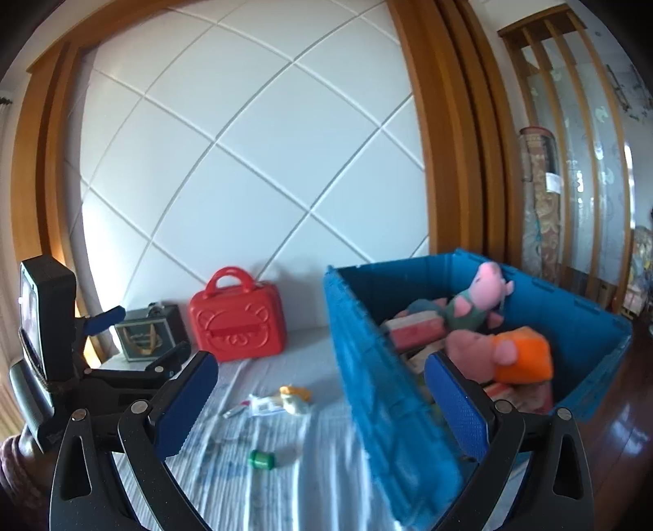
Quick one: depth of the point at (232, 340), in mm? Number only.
725
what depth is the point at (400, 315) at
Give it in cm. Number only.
56.1
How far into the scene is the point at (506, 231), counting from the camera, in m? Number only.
0.847
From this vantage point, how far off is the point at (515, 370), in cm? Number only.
26.7
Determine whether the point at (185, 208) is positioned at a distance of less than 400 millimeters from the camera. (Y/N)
N
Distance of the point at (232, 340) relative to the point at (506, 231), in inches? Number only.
44.8
